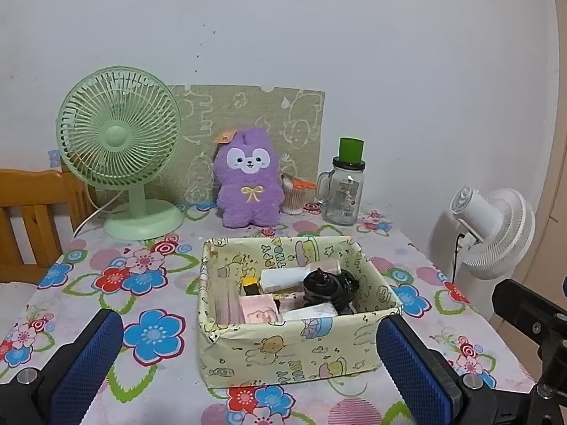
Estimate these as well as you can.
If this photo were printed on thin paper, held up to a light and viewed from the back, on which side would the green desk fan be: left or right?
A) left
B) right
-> B
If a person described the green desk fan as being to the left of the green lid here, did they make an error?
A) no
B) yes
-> A
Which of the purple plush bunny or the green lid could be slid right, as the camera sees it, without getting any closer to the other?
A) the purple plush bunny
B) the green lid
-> B
